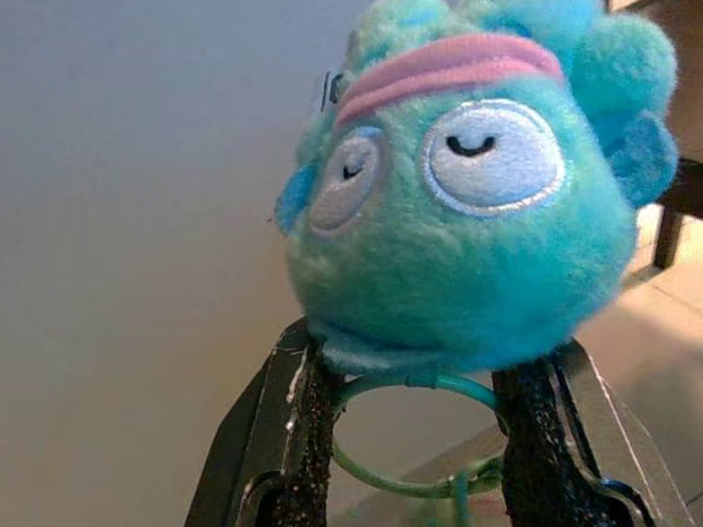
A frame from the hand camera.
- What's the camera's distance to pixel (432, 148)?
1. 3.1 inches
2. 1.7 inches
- 1. 3.1 inches
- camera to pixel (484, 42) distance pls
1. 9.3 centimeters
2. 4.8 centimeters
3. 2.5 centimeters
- 1. 9.3 centimeters
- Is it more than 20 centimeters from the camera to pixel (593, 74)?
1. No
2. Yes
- 1. No
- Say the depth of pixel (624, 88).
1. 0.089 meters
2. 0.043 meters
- 1. 0.089 meters
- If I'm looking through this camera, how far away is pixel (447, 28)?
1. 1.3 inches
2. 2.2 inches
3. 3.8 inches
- 3. 3.8 inches
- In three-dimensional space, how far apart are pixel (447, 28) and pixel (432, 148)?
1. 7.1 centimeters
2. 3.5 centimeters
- 2. 3.5 centimeters
